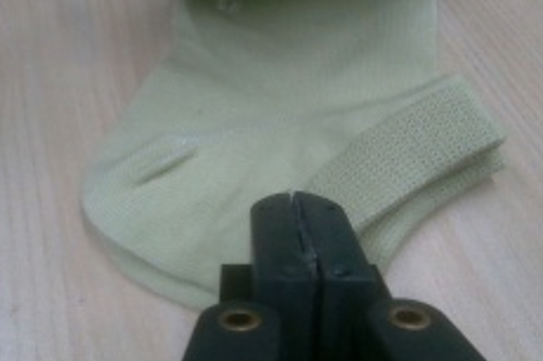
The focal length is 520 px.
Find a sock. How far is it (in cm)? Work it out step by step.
Location: (296, 100)
Opposite edges: (126, 112), (482, 112)
Apparent size = 482 - 126 = 356 px
True size: about 9.5 cm
Distance from the camera = focal length * true size / apparent size = 520 * 9.5 / 356 = 13.9 cm
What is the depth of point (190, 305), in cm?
11.9
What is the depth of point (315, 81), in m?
0.148
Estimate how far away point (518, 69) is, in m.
0.146
